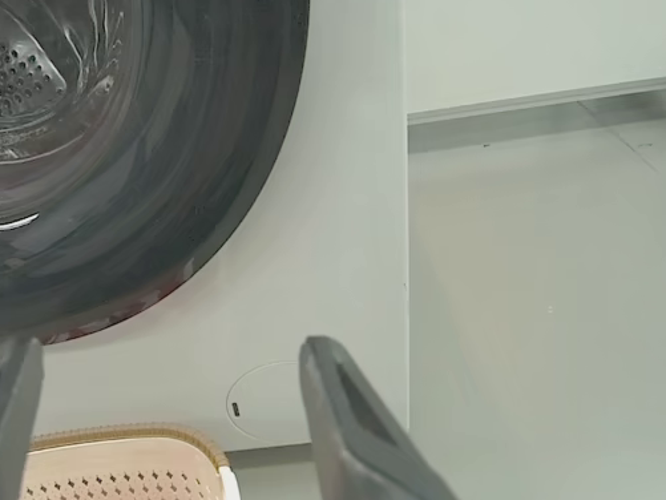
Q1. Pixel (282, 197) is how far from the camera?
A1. 19.3 in.

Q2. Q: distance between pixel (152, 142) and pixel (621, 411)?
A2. 20.4 in.

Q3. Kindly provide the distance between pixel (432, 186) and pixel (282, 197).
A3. 27.1 in.

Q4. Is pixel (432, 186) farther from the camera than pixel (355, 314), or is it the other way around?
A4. Pixel (432, 186).

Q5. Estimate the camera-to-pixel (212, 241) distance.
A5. 18.5 in.

